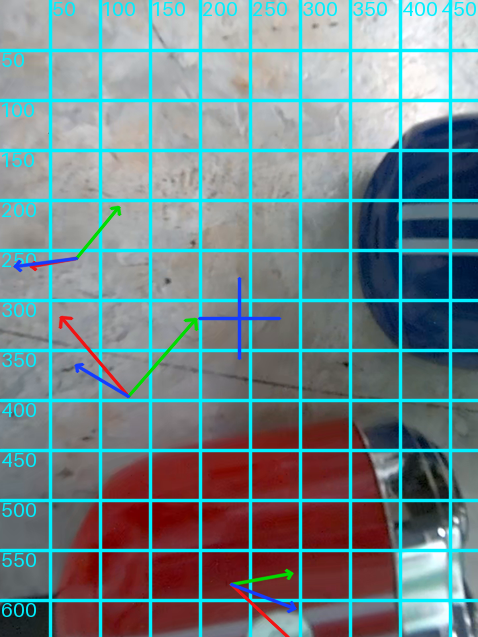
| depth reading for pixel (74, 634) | 84 mm. |
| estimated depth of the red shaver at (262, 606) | 82 mm. |
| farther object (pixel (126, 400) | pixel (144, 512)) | Pixel (126, 400). |
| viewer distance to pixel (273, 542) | 83 mm. |
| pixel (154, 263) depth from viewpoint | 105 mm. |
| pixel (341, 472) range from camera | 86 mm. |
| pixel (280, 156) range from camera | 104 mm. |
